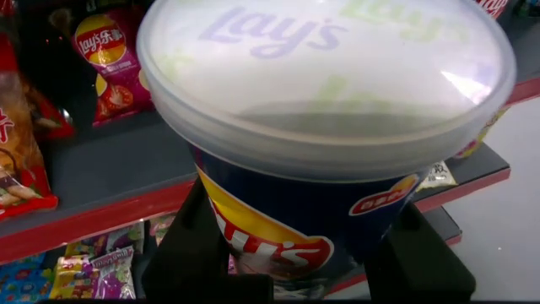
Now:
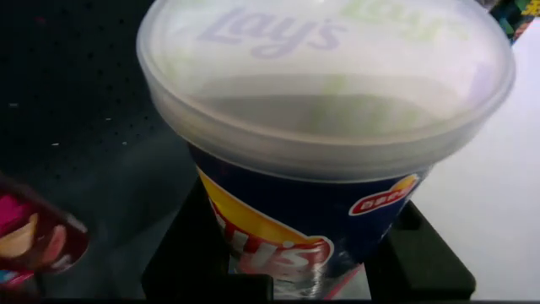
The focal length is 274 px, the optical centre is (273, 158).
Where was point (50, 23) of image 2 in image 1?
out of view
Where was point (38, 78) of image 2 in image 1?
out of view
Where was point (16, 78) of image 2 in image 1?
out of view
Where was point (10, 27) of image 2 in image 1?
out of view
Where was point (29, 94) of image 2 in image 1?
out of view
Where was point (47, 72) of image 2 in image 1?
out of view
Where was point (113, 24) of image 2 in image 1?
out of view
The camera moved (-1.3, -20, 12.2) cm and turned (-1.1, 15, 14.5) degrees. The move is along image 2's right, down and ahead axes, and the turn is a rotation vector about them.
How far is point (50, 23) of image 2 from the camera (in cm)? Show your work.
In image 1: out of view, so can't triangulate
Estimated depth ~ 29.8 cm
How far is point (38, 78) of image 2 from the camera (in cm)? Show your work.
In image 1: out of view, so can't triangulate
Estimated depth ~ 32.0 cm
